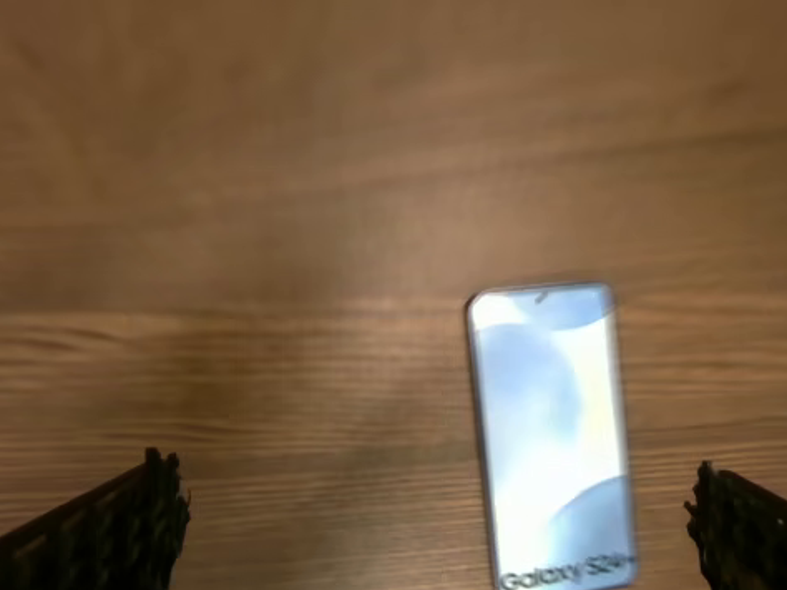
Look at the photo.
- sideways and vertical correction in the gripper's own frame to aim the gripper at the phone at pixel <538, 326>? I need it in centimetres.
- It's 4.9 centimetres to the right and 6.0 centimetres down in the gripper's frame.
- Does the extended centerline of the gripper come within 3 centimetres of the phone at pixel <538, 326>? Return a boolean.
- false
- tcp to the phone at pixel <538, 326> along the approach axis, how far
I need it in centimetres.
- I'd say 17.0 centimetres.
